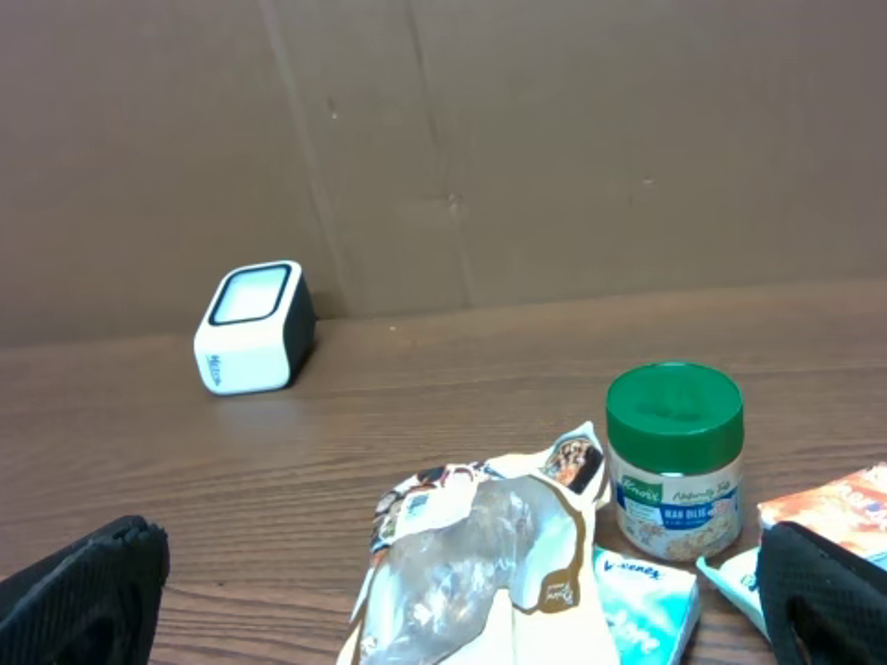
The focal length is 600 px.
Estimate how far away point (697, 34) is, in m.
0.500
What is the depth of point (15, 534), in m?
0.431
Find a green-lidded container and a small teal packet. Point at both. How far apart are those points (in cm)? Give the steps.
Green-lidded container: at (673, 399), depth ≈ 29.3 cm
Small teal packet: at (649, 593), depth ≈ 26.1 cm
Gap in the image plane ≈ 8.4 cm
Depth gap = 29.3 - 26.1 = 3.2 cm
Distance = √(gap in the image plane² + depth gap²) = √(8.4² + 3.2²) = 9.0 cm
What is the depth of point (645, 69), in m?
0.520
